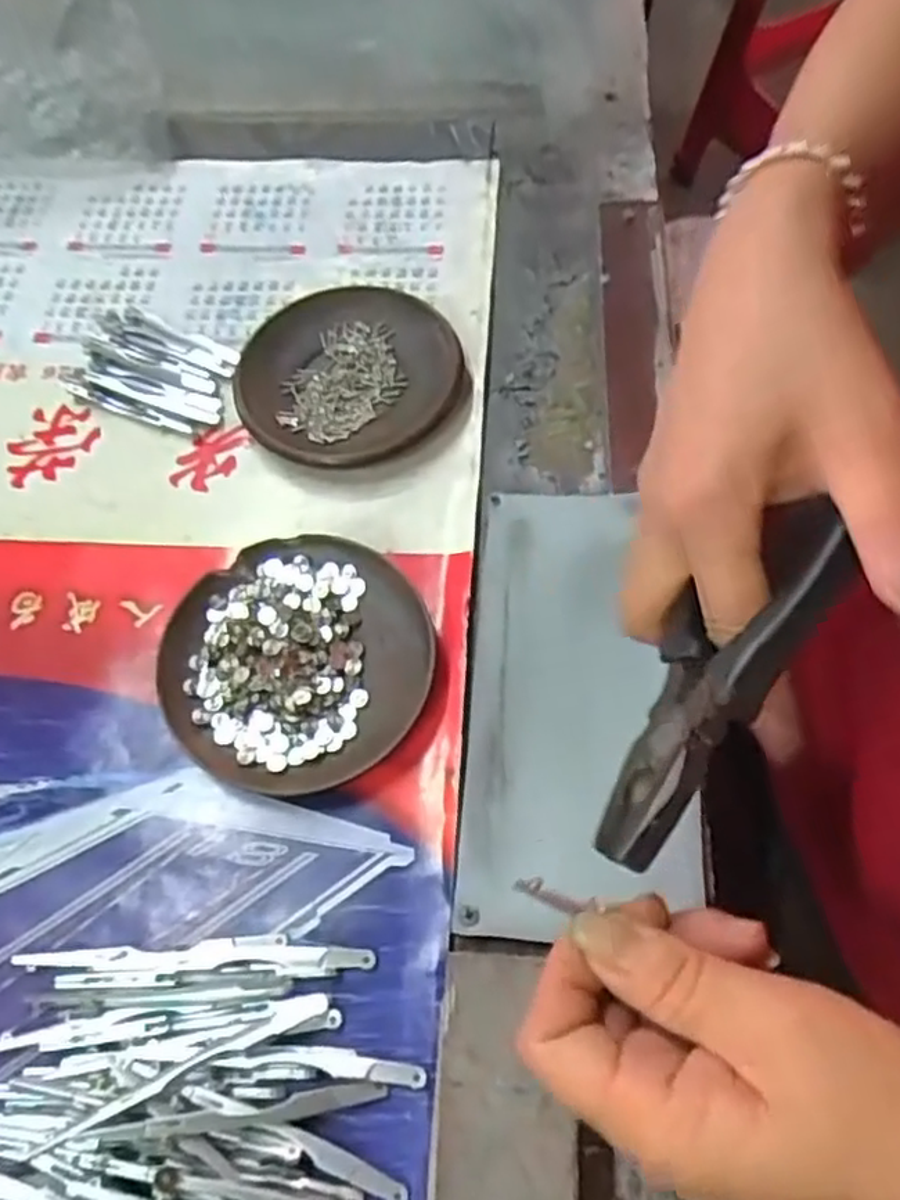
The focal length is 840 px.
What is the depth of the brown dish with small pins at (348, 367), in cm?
43.2
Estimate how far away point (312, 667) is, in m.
0.36
